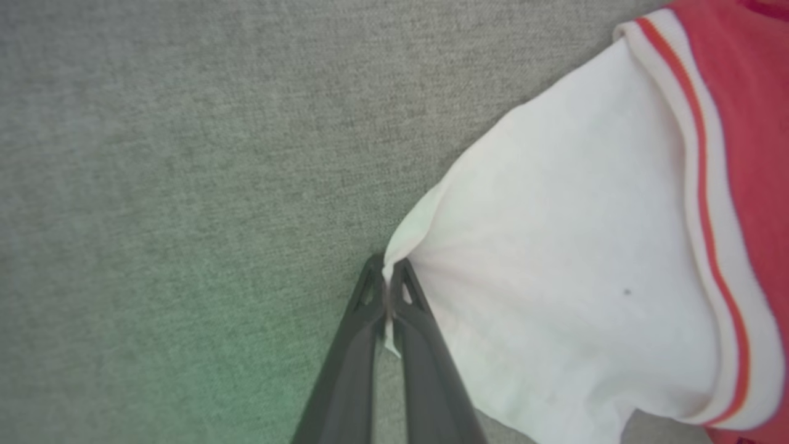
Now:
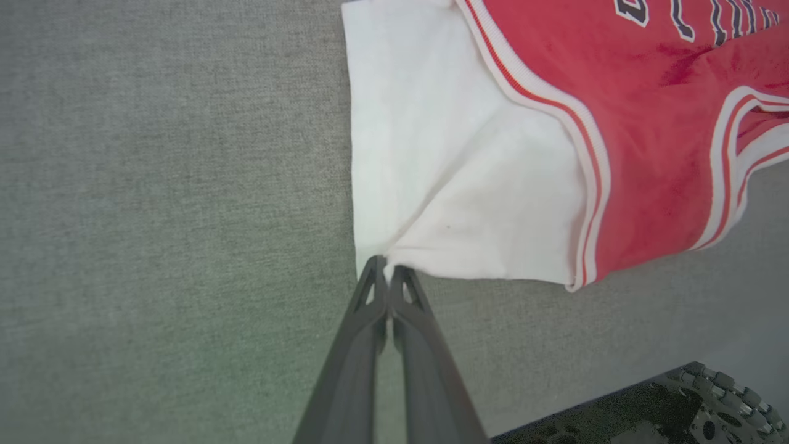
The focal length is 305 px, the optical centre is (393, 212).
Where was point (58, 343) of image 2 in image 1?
out of view
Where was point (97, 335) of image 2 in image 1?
out of view
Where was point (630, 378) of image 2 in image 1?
out of view
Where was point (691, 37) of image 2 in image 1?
out of view
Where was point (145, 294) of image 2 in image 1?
out of view
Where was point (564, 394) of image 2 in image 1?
out of view
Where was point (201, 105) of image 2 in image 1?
out of view
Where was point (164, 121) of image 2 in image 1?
out of view
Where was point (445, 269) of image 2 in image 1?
out of view
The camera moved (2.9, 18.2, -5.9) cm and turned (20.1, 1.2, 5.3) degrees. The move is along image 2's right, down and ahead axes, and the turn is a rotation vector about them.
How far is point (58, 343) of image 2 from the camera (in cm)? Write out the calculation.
Same point in image 1: out of view, so can't triangulate
Estimated depth ≈ 10.3 cm
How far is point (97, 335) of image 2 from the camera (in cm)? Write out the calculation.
Same point in image 1: out of view, so can't triangulate
Estimated depth ≈ 10.6 cm
